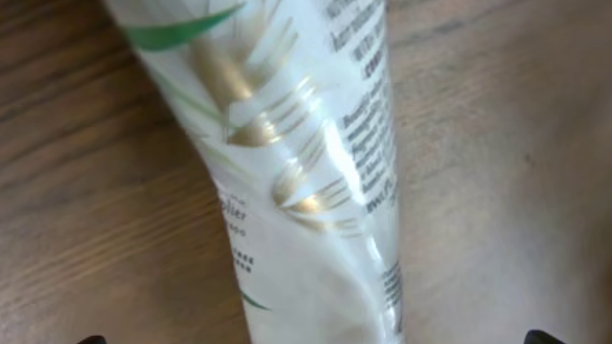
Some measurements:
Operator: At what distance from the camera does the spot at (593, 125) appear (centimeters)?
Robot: about 16.8 cm
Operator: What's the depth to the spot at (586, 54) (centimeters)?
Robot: about 14.8 cm
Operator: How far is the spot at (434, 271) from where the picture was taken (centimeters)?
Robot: about 18.0 cm
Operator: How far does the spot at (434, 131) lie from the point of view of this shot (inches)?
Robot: about 5.5 in
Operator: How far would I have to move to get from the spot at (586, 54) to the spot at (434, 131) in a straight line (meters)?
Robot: about 0.059 m
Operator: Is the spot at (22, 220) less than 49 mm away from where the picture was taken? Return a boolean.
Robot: false
